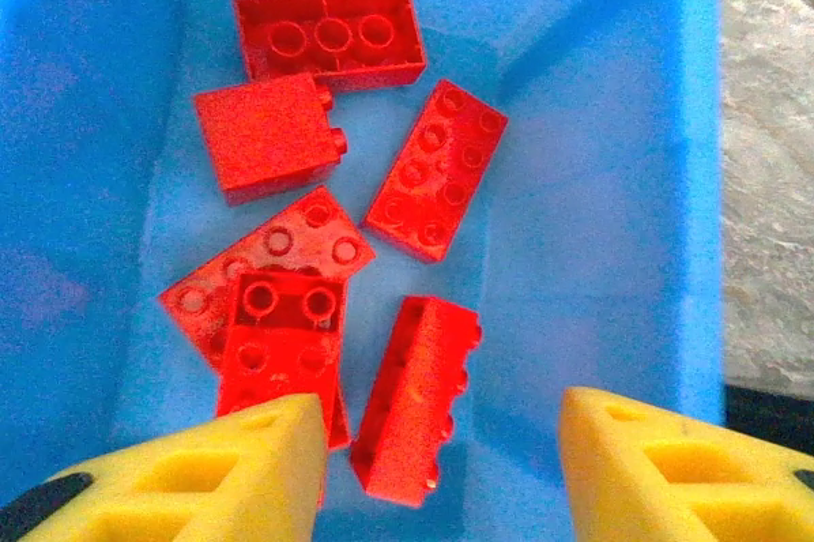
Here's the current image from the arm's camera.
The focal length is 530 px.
Q: Measuring x from the photo's centre, increasing to the right, is the blue bin at (566, 3)'s horizontal error negative or positive?
A: Positive.
Q: To look directly at the blue bin at (566, 3), should a person sharing the camera's viewpoint turn left or right?
A: Right.
